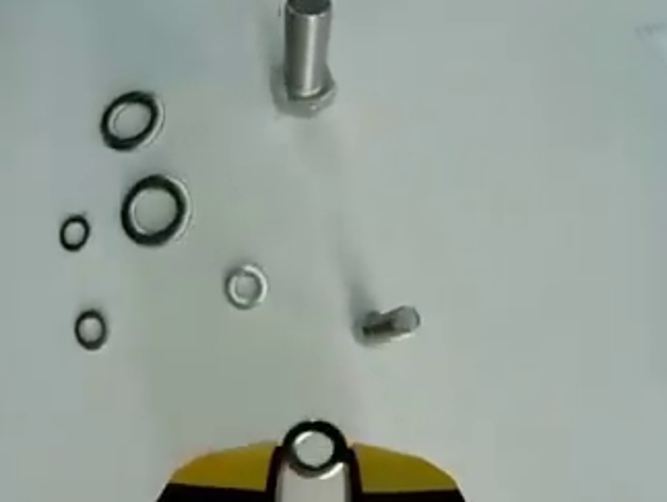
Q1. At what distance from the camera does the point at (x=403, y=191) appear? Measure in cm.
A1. 20.9 cm

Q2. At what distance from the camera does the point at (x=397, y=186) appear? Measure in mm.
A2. 209 mm

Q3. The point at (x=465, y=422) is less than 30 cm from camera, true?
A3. yes

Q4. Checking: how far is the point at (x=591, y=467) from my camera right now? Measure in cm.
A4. 18.5 cm

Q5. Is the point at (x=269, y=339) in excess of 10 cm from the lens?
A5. yes

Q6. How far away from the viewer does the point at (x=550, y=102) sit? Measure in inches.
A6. 9.2 in

